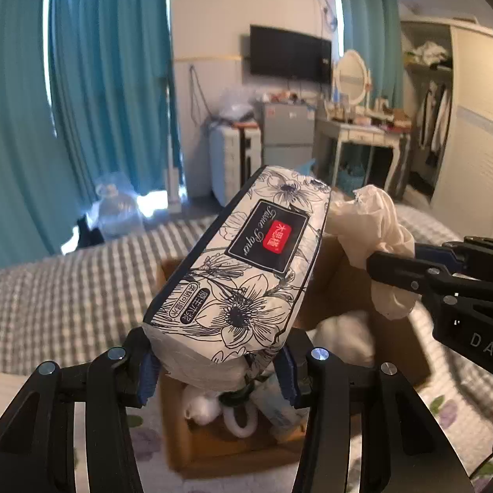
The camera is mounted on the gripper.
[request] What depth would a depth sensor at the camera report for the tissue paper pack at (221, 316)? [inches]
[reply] 3.3 inches
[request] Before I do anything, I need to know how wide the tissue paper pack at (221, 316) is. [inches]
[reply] 2.0 inches
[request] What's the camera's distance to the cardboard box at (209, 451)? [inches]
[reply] 6.5 inches
